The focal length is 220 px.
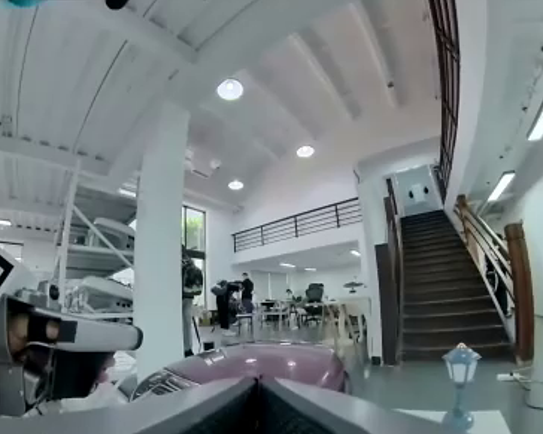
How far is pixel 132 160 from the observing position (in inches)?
92.21

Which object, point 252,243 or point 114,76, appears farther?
point 252,243

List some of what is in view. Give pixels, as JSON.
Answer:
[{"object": "cooker", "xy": [264, 369]}]

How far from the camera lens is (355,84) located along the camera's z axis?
20.235ft

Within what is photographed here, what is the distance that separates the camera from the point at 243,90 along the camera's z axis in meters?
5.941

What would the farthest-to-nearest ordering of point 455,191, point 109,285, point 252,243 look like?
point 252,243 > point 455,191 > point 109,285

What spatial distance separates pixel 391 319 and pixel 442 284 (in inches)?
56.06

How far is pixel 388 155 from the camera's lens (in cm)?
679.8

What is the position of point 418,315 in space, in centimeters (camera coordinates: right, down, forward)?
(188.5, 115.7, 239.0)

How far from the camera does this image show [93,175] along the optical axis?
2539 millimetres

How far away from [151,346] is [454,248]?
186.12 inches

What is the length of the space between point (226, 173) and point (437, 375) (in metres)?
8.404

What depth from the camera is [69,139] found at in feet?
6.909

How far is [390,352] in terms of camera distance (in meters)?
1.937

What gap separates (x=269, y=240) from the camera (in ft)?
26.638

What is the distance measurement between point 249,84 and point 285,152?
3.334 metres

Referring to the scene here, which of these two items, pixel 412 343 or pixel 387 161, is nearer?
pixel 412 343

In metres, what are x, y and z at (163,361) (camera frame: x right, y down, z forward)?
(-0.682, 0.877, 1.124)
